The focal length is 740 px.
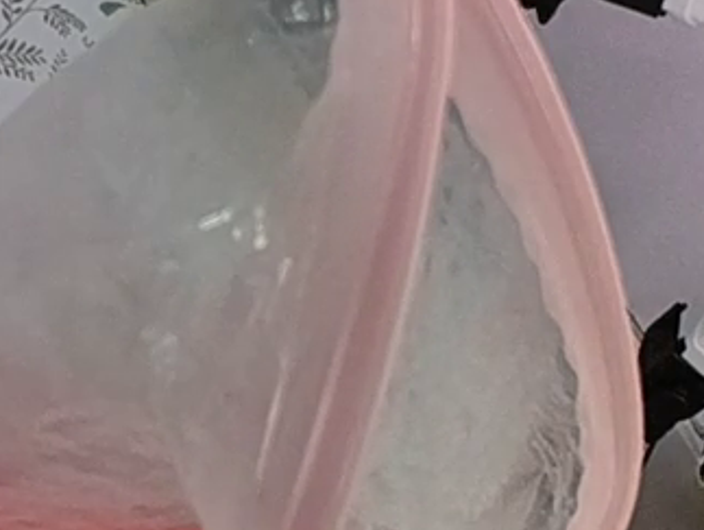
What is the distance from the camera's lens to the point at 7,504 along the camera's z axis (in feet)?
0.60

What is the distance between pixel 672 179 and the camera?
717 millimetres

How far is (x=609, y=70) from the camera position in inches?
27.10

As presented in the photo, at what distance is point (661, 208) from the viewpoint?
2.420 feet

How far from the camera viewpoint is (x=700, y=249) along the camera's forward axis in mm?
742

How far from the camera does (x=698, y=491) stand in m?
0.80

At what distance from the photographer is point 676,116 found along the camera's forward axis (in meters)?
0.68

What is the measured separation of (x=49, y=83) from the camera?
40.7 cm

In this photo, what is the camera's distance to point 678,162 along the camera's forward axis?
2.311 ft
